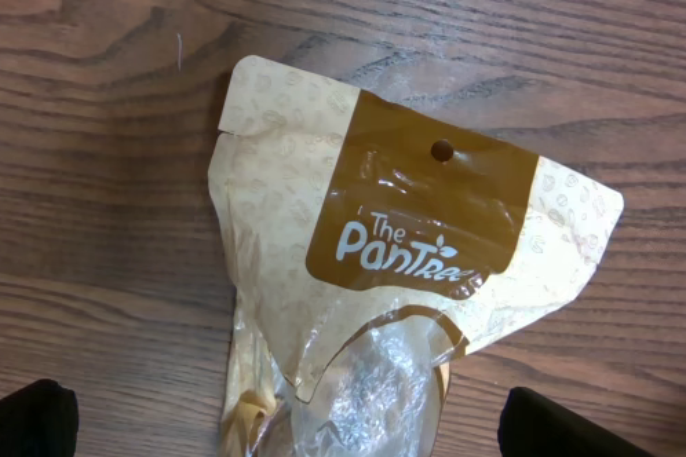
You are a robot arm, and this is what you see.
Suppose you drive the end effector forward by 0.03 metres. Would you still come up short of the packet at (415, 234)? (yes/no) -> yes
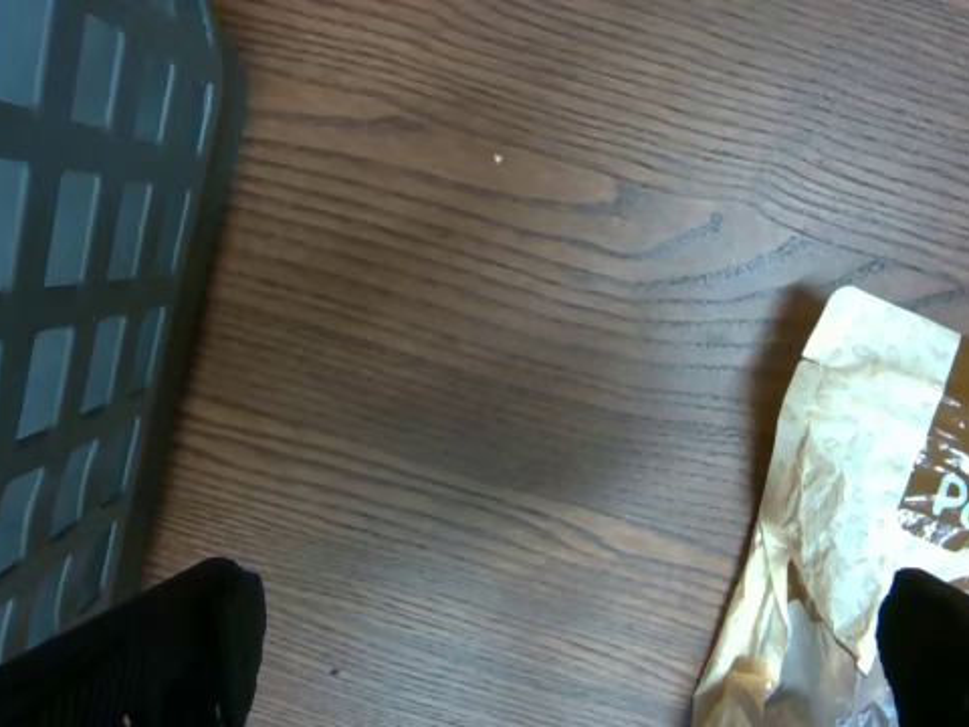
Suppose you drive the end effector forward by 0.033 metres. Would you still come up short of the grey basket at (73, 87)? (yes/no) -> yes
